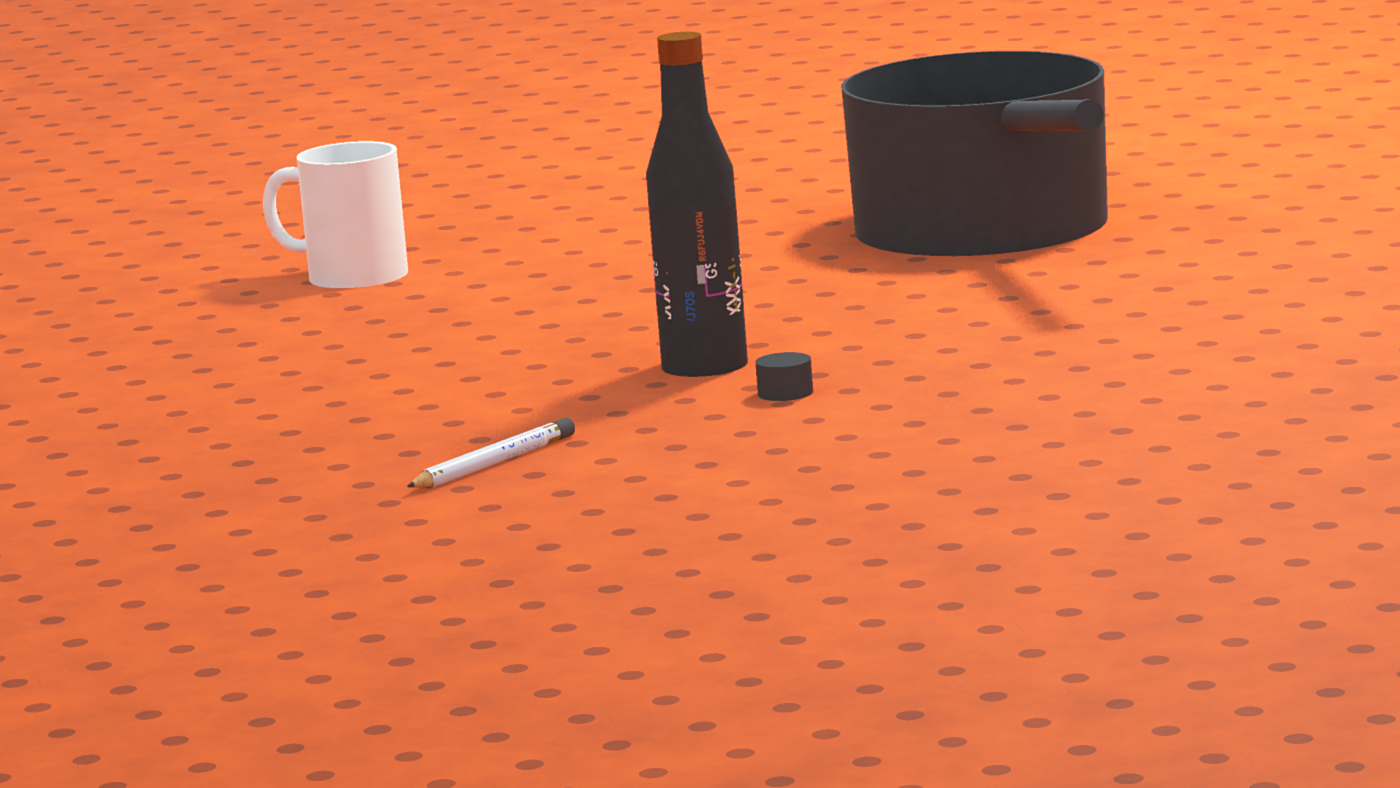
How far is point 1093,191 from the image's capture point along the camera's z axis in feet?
10.797

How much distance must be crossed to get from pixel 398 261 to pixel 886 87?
405 millimetres

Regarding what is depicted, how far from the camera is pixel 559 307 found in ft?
10.504

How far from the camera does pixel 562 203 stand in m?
3.528

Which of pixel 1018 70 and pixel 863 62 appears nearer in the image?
pixel 1018 70

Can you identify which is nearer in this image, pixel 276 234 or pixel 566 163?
pixel 276 234

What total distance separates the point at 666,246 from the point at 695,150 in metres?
0.069

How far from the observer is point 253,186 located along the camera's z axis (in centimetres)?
367.7

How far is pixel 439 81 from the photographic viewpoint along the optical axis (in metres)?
4.052

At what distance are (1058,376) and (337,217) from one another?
25.43 inches

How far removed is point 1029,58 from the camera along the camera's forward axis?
3.399 m

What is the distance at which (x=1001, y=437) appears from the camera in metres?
2.791

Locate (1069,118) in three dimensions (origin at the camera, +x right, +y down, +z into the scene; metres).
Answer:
(0.260, -0.194, 3.074)

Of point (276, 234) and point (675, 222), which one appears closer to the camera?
point (675, 222)

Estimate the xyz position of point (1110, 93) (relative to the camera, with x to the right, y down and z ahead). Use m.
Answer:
(0.355, -0.260, 3.776)

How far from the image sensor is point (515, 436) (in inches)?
111.56

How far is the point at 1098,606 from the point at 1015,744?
220 mm

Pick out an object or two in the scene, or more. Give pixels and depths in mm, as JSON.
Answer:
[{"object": "cylinder", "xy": [784, 376], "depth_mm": 2908}, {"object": "bottle", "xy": [693, 224], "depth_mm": 2959}]
